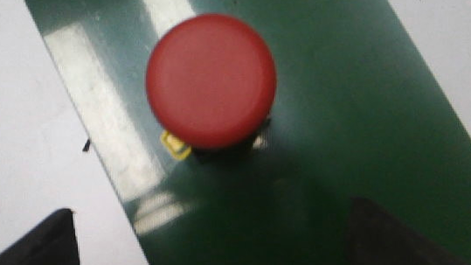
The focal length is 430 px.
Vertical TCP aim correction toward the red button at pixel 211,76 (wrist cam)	up
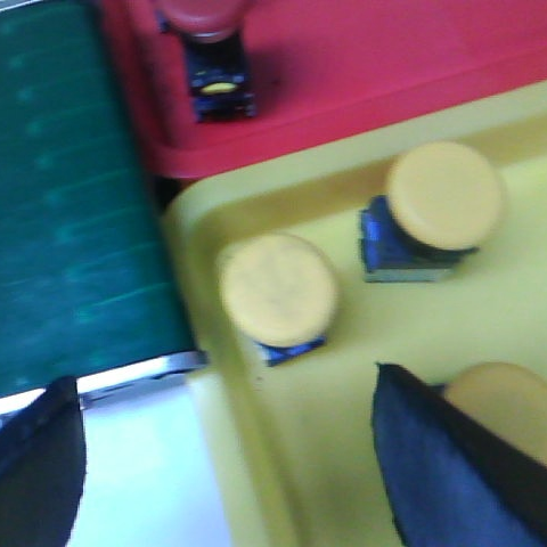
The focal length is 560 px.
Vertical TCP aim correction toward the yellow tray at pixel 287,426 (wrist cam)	down
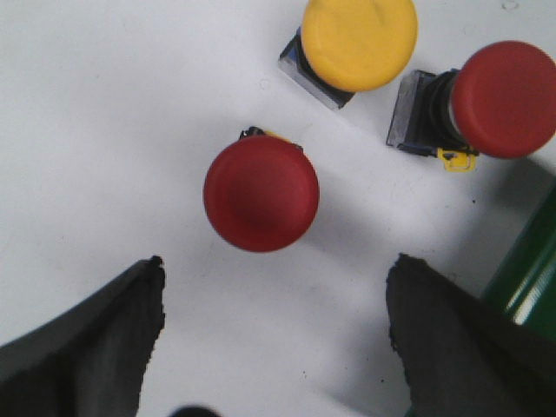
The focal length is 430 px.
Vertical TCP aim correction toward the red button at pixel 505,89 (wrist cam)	up
